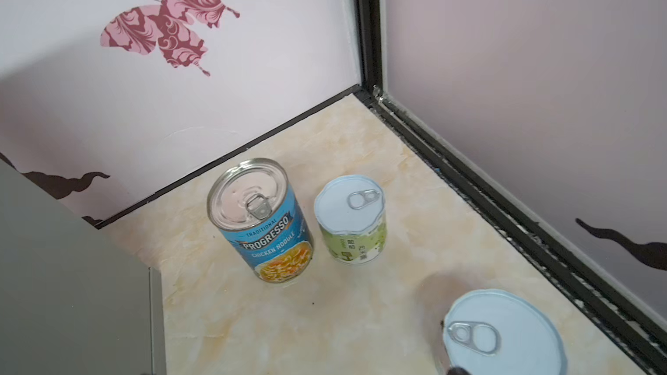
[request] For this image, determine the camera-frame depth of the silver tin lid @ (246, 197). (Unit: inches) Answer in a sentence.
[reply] The distance between the lens and the silver tin lid @ (246, 197) is 11.5 in.
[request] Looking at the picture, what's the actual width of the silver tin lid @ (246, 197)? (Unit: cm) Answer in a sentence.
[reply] Side to side, the width of the silver tin lid @ (246, 197) is about 8.4 cm.
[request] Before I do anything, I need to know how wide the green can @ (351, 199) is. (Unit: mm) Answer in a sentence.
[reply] The real-world width of the green can @ (351, 199) is close to 67 mm.
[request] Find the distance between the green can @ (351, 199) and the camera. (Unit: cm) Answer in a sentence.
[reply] From where the picture was taken, the green can @ (351, 199) is about 31.4 cm away.
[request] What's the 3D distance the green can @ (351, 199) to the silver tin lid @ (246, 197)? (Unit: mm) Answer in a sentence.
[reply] A straight line from the green can @ (351, 199) to the silver tin lid @ (246, 197) would be 110 mm long.
